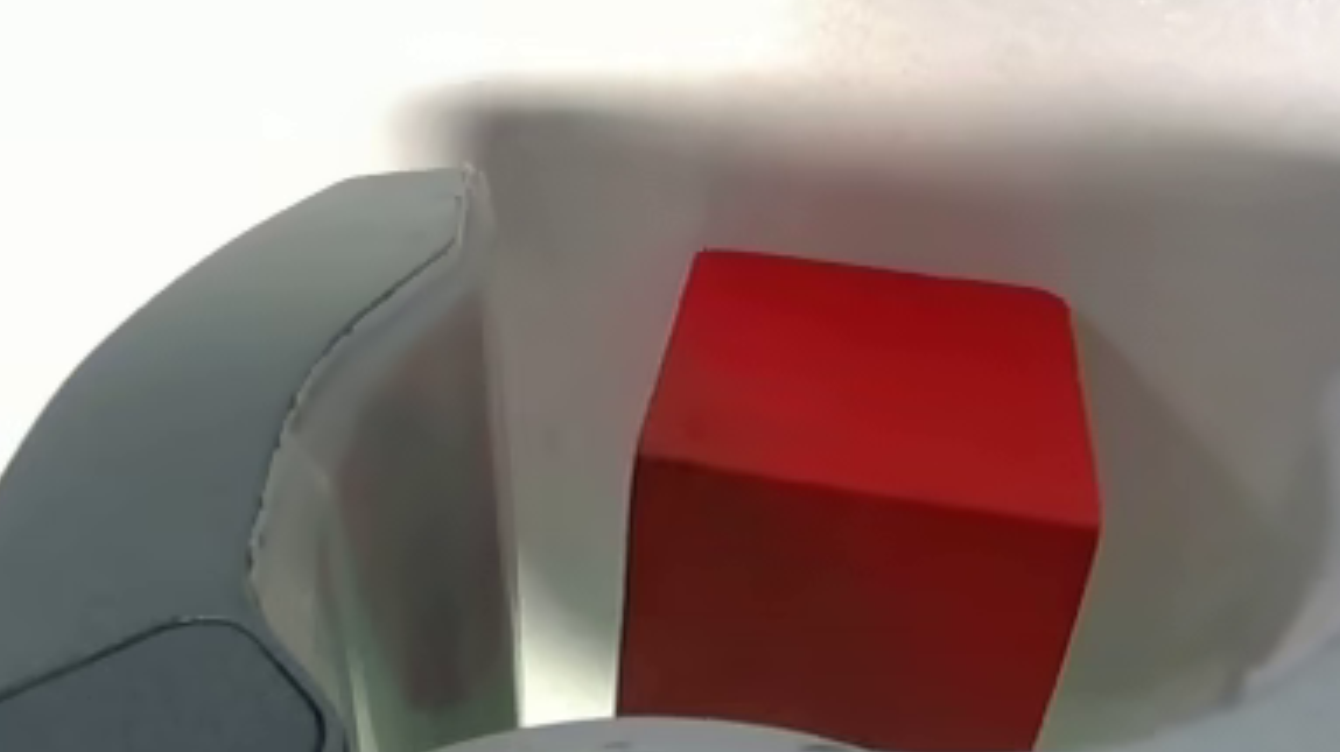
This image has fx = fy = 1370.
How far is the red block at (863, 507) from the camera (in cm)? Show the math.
True size ≈ 3.8 cm
Edges: (634, 478), (1096, 537)
Apparent size = √((1096 − 634)² + (537 − 478)²) = 466 px
Depth = focal length × true size ÷ apparent size = 1370 × 3.8 ÷ 466 = 11.2 cm
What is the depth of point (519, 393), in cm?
17.1
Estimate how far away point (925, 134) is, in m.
0.14
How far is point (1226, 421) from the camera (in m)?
0.15
